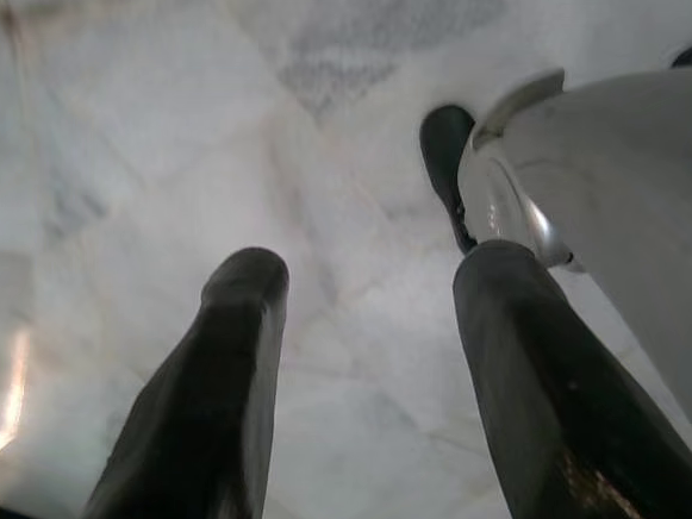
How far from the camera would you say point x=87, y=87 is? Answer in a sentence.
Along the camera's viewing axis, point x=87, y=87 is 560 millimeters out.
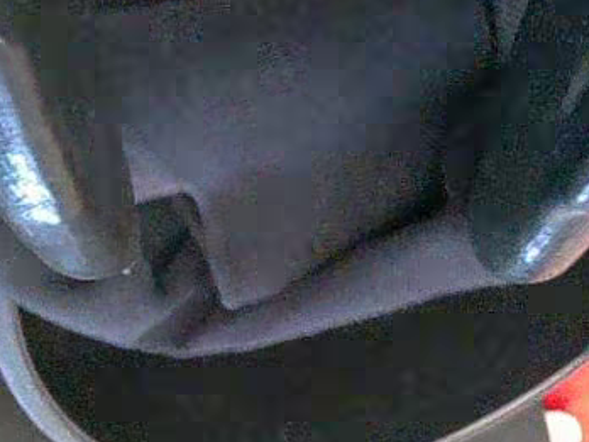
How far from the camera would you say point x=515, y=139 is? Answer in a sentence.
Along the camera's viewing axis, point x=515, y=139 is 90 millimeters out.
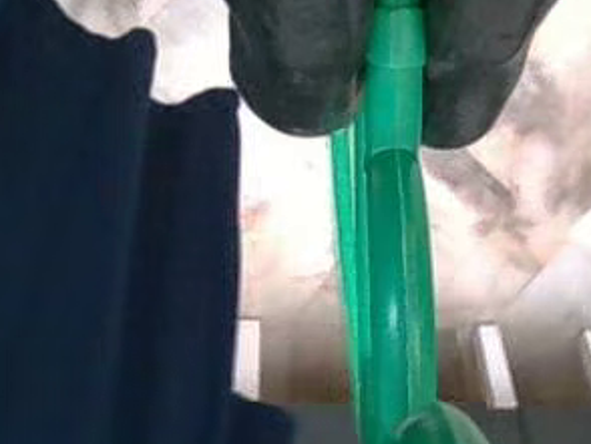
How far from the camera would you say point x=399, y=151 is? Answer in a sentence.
Along the camera's viewing axis, point x=399, y=151 is 86 millimeters out.
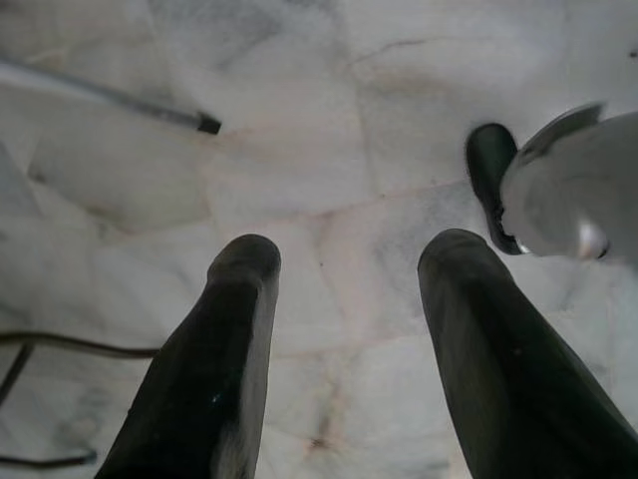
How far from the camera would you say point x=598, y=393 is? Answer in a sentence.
Along the camera's viewing axis, point x=598, y=393 is 77 millimeters out.
